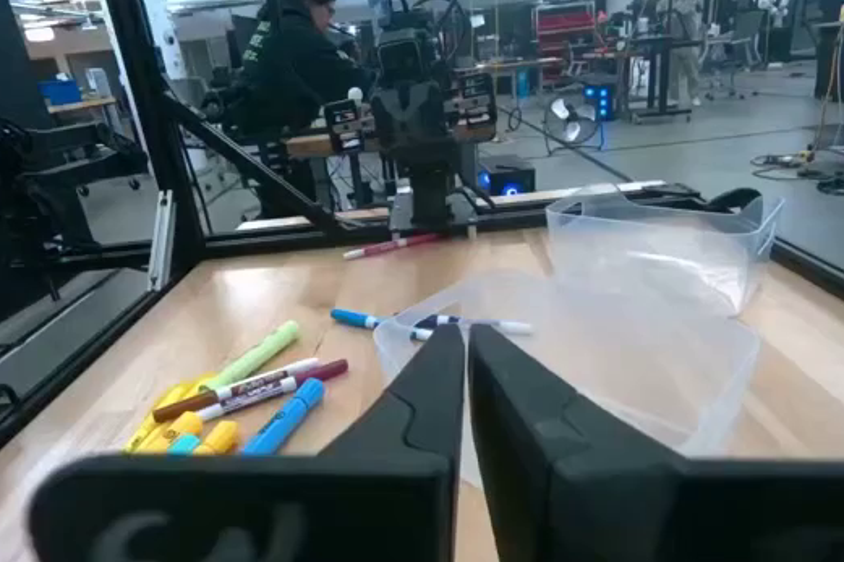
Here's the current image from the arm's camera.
Operator: Which way, right or left, is the correct direction to pan the camera to centre the yellow marker near [224, 436]?
Robot: Left.
Operator: If y coordinates were measured upward from the bottom edge of the photo, which of the yellow marker near [224, 436] or the green marker near [274, 344] would have the larger y?
Robot: The green marker.
